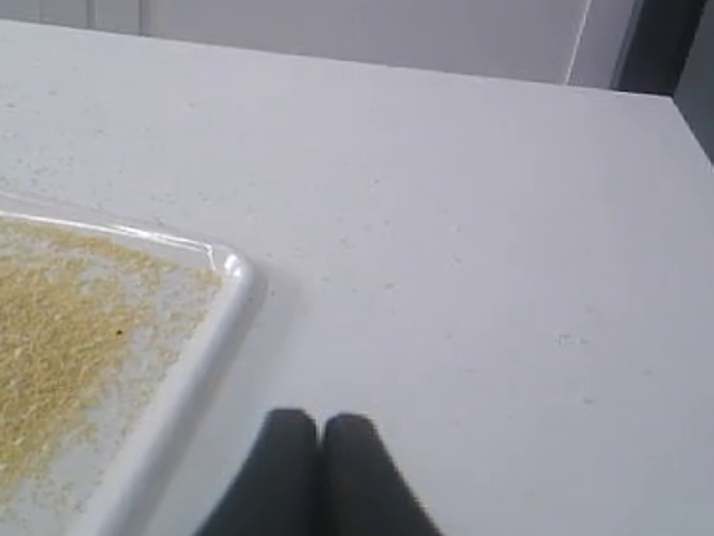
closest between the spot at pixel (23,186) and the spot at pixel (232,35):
the spot at pixel (23,186)
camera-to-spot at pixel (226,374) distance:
43.0 centimeters
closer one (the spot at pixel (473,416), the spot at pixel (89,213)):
the spot at pixel (473,416)
